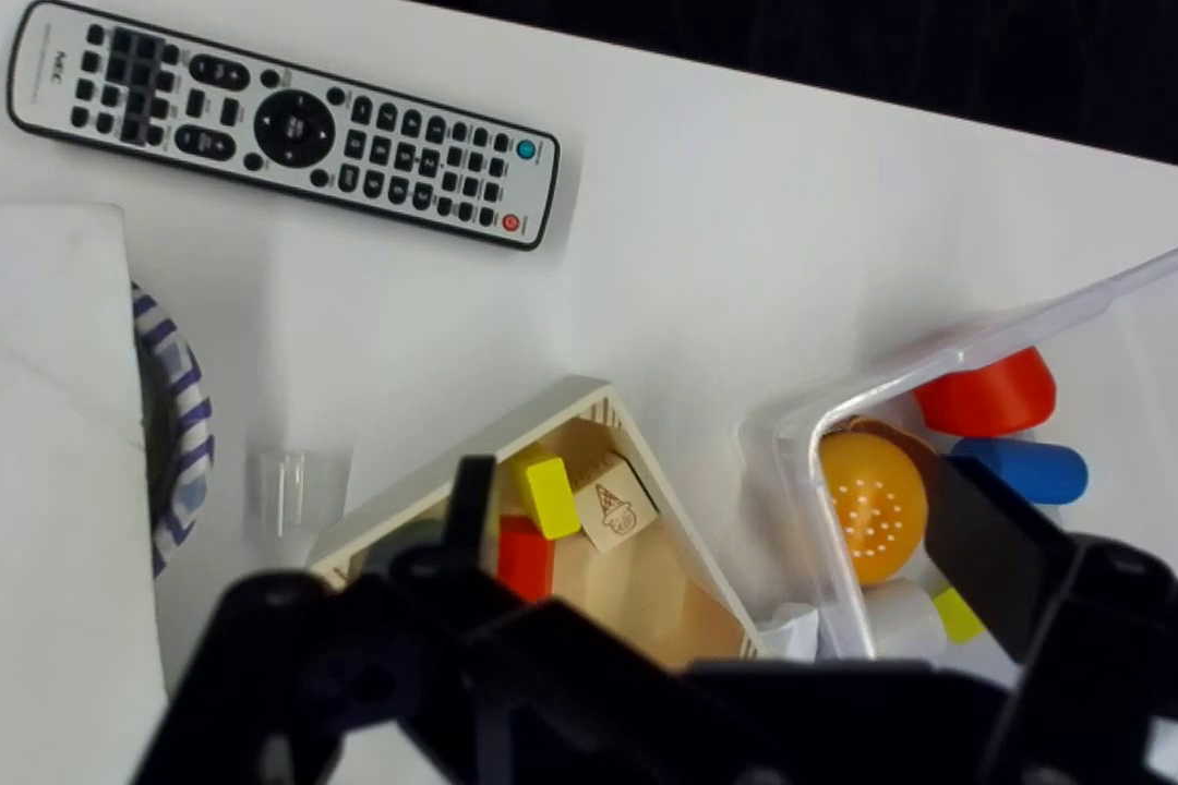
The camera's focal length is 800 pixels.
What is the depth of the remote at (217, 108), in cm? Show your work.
Physical size ≈ 20.8 cm
Endpoints: (12, 59), (552, 188)
Apparent size = √((552 − 12)² + (188 − 59)²) = 555 px
Depth = focal length × physical size / apparent size = 800 × 20.8 / 555 = 30.0 cm
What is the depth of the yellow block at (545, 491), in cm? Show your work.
Physical size ≈ 3.8 cm
Endpoints: (527, 447), (564, 535)
Apparent size = √((564 − 527)² + (535 − 447)²) = 95 px
Depth = focal length × physical size / apparent size = 800 × 3.8 / 95 = 32.0 cm
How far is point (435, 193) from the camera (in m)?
0.331
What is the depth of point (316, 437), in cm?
34.7
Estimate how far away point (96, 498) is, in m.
0.276
